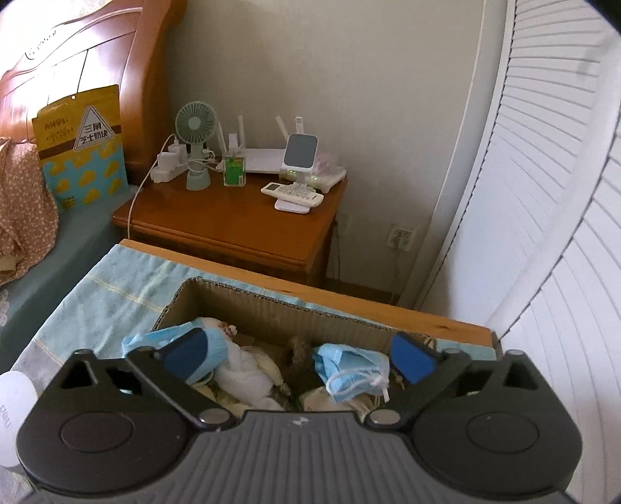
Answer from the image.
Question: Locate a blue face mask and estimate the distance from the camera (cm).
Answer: <349, 368>, 18.8 centimeters

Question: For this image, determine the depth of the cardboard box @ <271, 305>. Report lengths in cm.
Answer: 24.9

